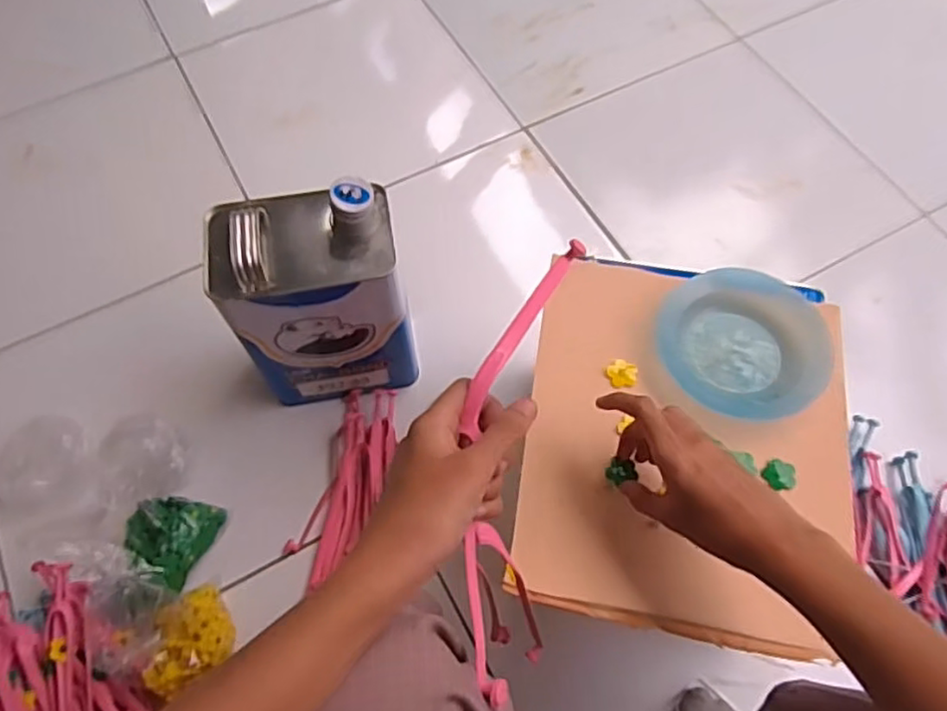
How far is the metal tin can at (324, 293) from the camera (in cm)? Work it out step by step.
Edge pixels: (286, 195), (326, 399)
Actual size ~ 21.5 cm
Size in the image = sqrt((326 - 286)**2 + (399 - 195)**2) = 208 px
Focal length ~ 670 px
Depth = focal length * actual size / size in the image = 670 * 21.5 / 208 = 69.3 cm
